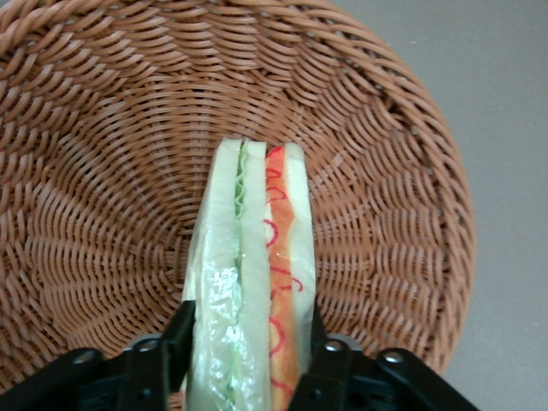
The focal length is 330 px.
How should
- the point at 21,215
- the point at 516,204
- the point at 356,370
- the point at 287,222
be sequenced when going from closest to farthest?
the point at 356,370 → the point at 287,222 → the point at 21,215 → the point at 516,204

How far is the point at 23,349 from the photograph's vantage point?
0.641 feet

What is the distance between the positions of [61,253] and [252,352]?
148mm

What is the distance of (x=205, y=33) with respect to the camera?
0.568 ft

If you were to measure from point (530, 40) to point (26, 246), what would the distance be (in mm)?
341

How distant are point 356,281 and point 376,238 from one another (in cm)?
3.1

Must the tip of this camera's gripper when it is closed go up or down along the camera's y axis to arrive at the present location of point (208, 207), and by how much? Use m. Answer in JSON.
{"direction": "up", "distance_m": 0.054}

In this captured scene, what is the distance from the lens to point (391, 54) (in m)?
0.161

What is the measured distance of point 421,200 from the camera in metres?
0.185

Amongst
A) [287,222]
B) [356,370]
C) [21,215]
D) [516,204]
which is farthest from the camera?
[516,204]

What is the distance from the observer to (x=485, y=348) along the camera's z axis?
243 millimetres

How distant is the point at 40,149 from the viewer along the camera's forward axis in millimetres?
189

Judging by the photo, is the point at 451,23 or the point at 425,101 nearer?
the point at 425,101

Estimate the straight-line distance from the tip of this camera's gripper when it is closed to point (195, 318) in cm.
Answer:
3.5

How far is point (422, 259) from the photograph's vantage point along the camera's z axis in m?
0.191

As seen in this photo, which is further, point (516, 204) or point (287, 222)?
point (516, 204)

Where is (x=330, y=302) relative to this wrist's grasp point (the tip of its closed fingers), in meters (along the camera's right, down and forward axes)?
(0.048, 0.009, 0.057)

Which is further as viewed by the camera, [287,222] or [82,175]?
[82,175]

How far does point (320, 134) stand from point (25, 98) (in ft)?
0.525

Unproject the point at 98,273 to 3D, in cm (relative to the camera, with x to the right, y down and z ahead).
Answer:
(-11.4, 4.0, 21.0)

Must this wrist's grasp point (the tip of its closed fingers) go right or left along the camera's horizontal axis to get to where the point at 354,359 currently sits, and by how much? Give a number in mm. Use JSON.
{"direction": "right", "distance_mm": 39}

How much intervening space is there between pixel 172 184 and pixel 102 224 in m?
0.051

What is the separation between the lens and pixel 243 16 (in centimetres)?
16.6

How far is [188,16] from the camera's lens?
0.164 metres

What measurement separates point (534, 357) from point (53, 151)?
1.169ft

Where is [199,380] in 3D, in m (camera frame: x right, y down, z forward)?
(-0.029, 0.064, 0.124)

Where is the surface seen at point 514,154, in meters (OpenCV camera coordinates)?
(0.162, -0.038, 0.224)
